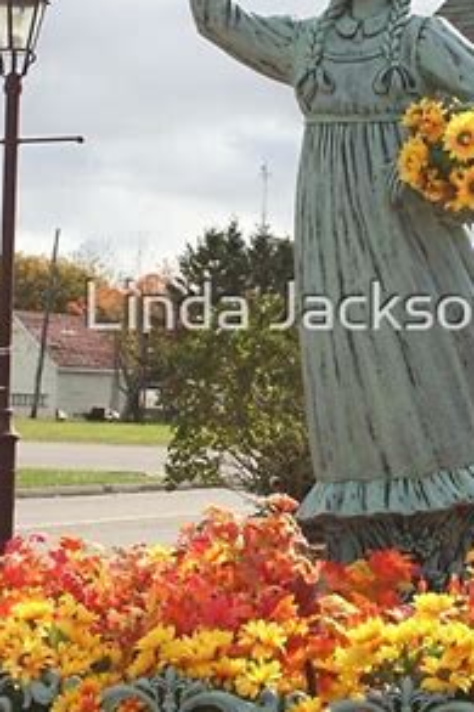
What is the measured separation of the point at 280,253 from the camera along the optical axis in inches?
2760

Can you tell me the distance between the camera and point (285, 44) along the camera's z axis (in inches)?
260

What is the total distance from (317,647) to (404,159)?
1594 mm

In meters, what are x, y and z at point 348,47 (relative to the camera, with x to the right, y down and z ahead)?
(0.36, -1.00, 6.48)

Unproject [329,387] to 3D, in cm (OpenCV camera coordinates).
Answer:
(30, 10, 641)

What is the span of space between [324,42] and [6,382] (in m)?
7.51

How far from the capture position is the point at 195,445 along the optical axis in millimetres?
15900

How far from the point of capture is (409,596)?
6.22 meters

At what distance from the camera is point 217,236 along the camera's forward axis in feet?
239

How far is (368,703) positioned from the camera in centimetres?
520

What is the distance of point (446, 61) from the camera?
6266 millimetres

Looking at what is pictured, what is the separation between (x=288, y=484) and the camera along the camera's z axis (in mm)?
16079

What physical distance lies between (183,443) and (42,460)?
23.7 m

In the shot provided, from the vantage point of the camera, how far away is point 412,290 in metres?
6.34

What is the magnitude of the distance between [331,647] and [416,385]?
47.7 inches

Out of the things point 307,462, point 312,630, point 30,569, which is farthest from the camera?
point 307,462

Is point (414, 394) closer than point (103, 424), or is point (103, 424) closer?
point (414, 394)

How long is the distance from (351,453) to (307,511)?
243 millimetres

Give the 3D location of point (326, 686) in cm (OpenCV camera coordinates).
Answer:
(24, 86, 527)

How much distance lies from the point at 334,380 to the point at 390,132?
2.66ft

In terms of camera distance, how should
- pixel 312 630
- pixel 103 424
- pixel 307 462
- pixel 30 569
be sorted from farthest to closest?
pixel 103 424, pixel 307 462, pixel 30 569, pixel 312 630

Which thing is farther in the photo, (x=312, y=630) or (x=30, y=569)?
(x=30, y=569)

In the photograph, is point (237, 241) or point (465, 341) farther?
point (237, 241)
